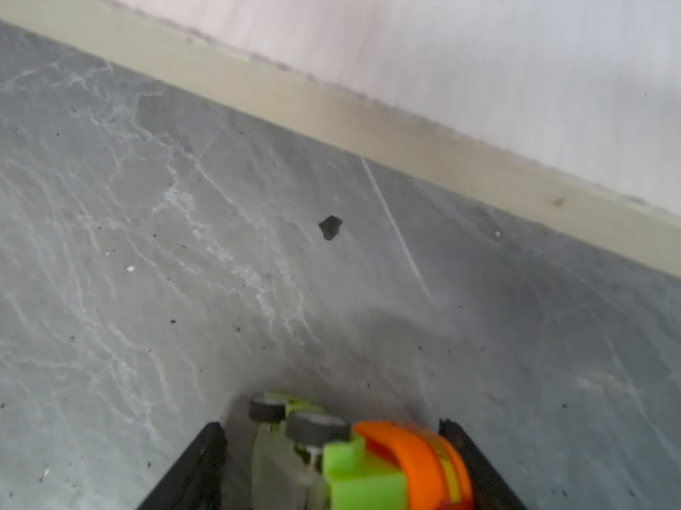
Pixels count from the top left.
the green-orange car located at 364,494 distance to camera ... 2.4 in
